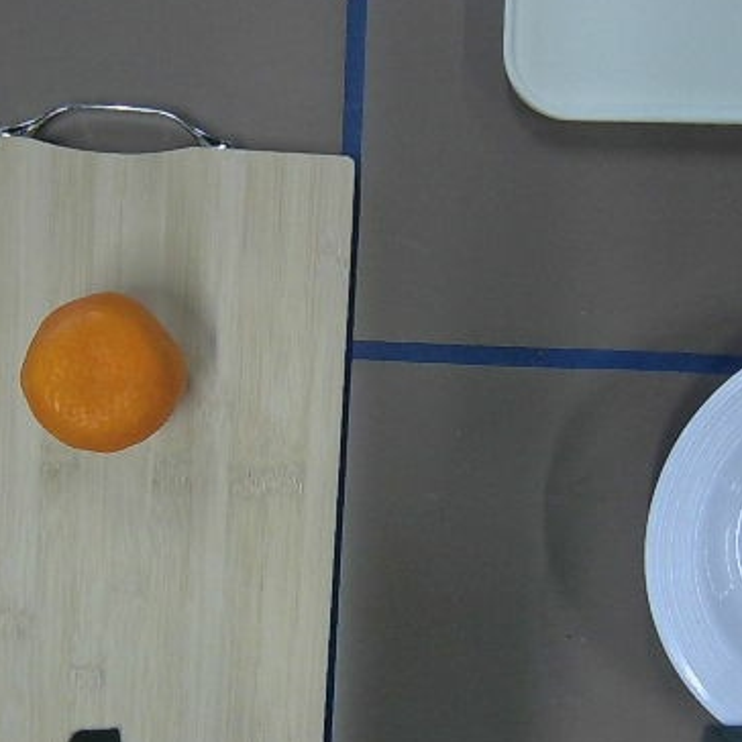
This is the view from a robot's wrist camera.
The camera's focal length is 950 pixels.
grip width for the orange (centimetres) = 7
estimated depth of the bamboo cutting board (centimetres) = 49
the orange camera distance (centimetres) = 41
